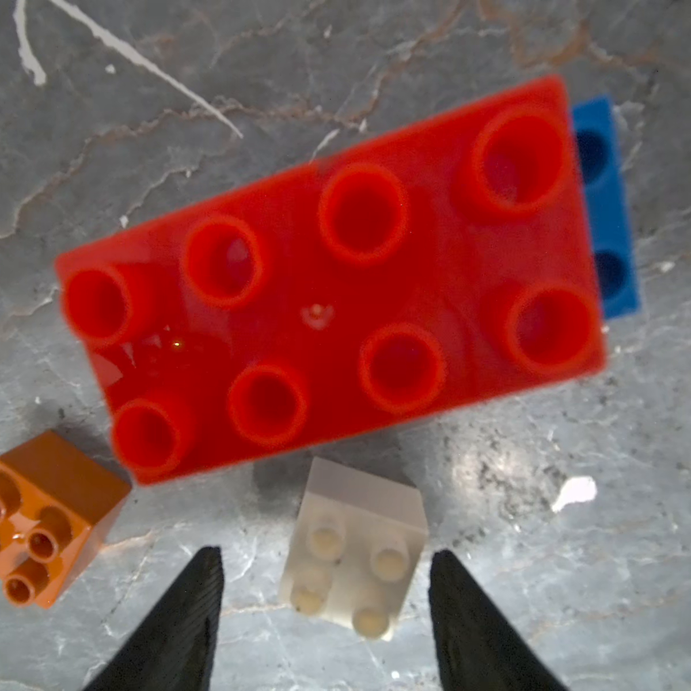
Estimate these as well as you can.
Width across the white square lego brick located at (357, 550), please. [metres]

The white square lego brick located at (357, 550): about 0.031 metres.

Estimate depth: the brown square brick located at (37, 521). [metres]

The camera is 0.103 metres from the brown square brick located at (37, 521).

